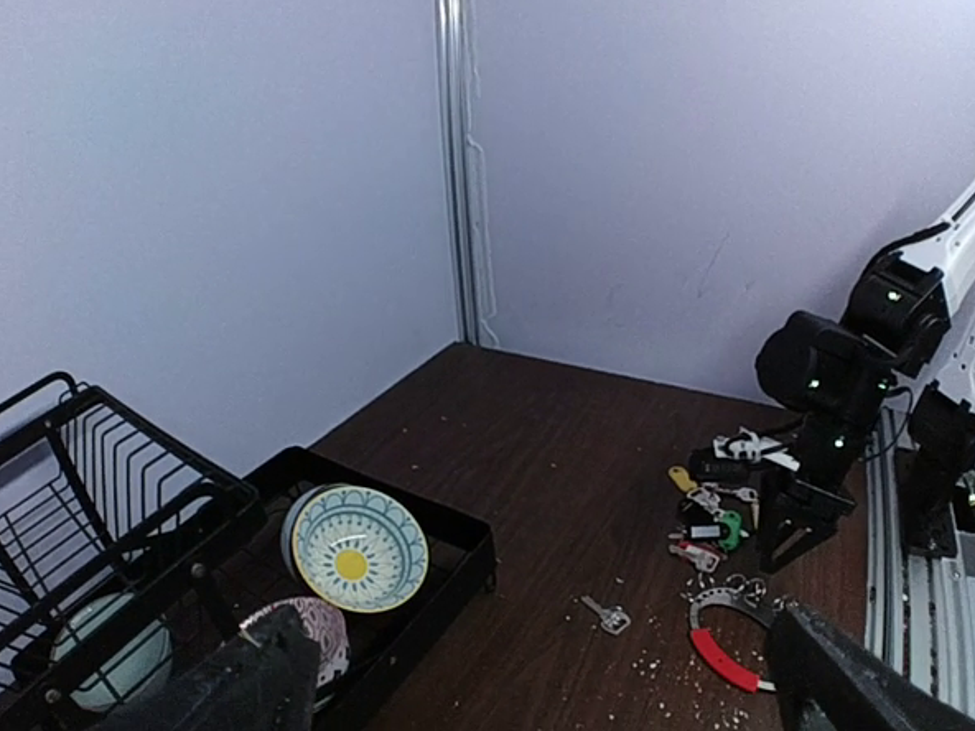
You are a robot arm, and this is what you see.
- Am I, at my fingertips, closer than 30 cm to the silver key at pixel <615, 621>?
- Nope
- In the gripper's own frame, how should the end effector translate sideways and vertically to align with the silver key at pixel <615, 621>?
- Right by 6.4 cm and down by 32.2 cm
